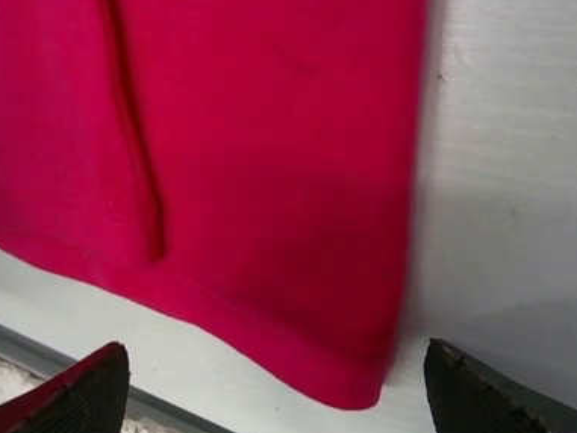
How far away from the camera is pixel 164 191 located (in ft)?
0.556

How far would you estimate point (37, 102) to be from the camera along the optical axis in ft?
0.590

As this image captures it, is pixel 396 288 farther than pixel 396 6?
Yes

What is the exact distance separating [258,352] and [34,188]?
94mm

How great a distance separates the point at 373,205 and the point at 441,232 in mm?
16

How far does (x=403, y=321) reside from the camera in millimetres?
148

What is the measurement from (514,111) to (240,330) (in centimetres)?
9.9

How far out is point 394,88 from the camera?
11.9 cm

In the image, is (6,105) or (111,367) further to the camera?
(6,105)

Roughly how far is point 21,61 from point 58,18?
0.087 ft

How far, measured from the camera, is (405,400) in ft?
0.520

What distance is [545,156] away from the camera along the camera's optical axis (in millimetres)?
113

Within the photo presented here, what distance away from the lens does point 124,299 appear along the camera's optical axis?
21.5cm

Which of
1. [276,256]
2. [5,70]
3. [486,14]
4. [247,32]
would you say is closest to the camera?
[486,14]

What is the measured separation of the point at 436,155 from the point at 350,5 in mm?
34

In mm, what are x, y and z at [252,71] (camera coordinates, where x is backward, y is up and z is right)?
(-137, 32, -8)

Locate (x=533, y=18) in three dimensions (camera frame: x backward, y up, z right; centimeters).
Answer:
(-10.5, 3.4, 4.2)

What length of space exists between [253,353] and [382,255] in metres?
0.059

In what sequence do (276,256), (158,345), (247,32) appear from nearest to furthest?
(247,32)
(276,256)
(158,345)

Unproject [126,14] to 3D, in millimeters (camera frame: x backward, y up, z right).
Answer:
(-149, 49, -40)

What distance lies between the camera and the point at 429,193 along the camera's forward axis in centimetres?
13.0

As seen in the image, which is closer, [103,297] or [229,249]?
[229,249]

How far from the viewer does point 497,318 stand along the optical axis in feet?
0.436
